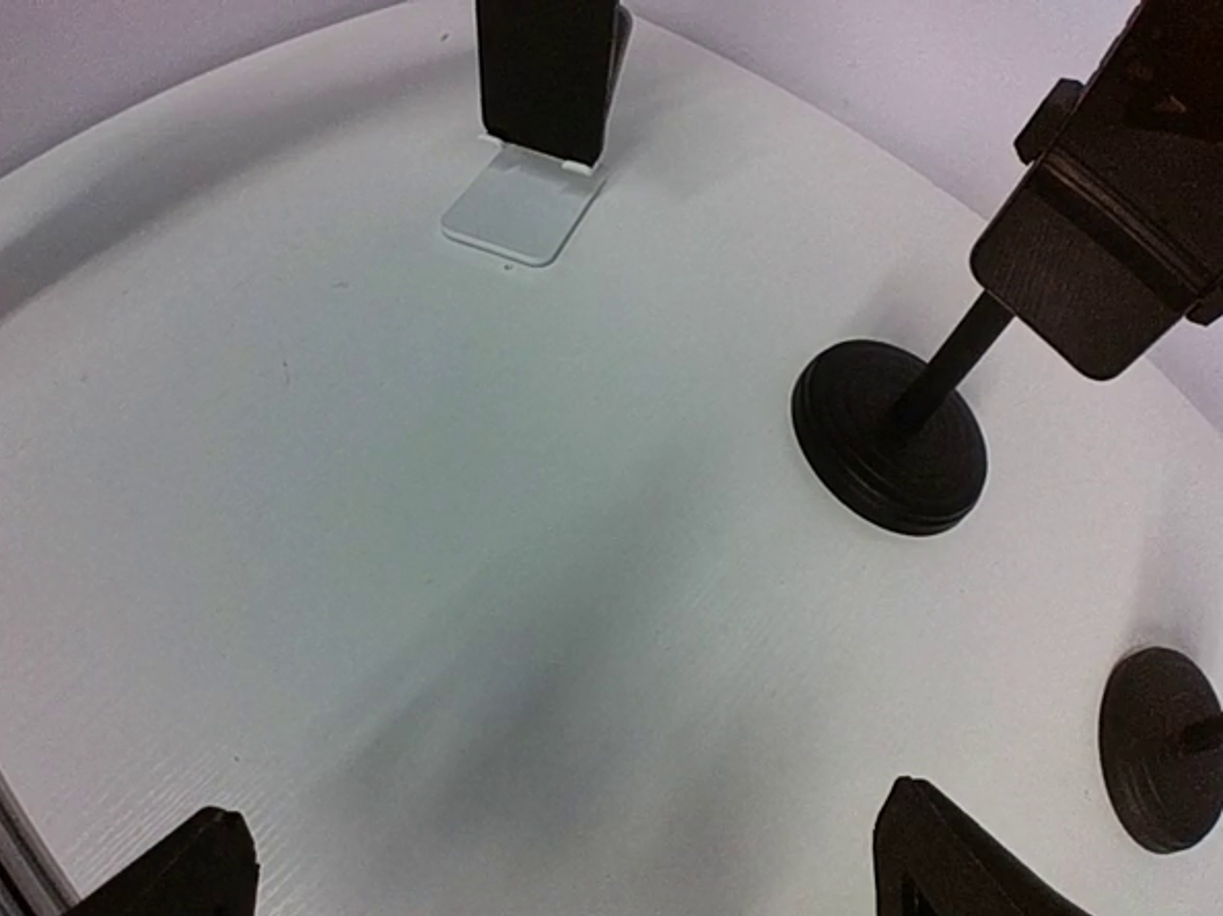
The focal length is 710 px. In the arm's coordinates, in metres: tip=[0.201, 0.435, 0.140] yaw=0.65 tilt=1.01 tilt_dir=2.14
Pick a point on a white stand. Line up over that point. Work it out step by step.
White stand: pixel (519, 210)
Going straight down, the gripper lands at: (493, 870)
Offset right in the image ≈ 0.007 m
Offset up in the image ≈ 0.329 m
Image right, in the arm's axes = (cos(yaw), sin(yaw)) = (cos(0.65), sin(0.65)) = (0.796, 0.605)
Image up, in the arm's axes = (-sin(yaw), cos(yaw)) = (-0.605, 0.796)
Move = offset right * image right + offset up * image up = 0.007 * (0.796, 0.605) + 0.329 * (-0.605, 0.796) = (-0.193, 0.266) m
New position = tip + move = (0.201, 0.435) + (-0.193, 0.266) = (0.008, 0.701) m
Length of the move = sqrt((-0.193)^2 + 0.266^2) = 0.329 m
Already lined up (within 0.02 m)? 0.329 >= 0.02, so no
